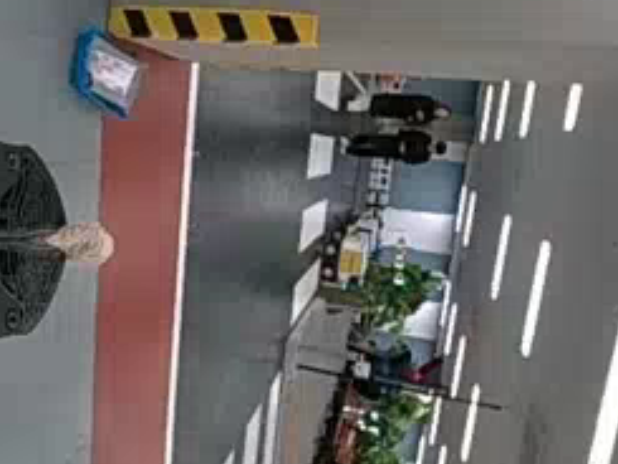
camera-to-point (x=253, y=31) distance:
1.93 metres.
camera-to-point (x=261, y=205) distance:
4.71 metres.
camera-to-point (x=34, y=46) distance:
1.63 metres.
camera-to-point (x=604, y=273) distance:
4.39 metres.
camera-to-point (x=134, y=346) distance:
2.64 metres.
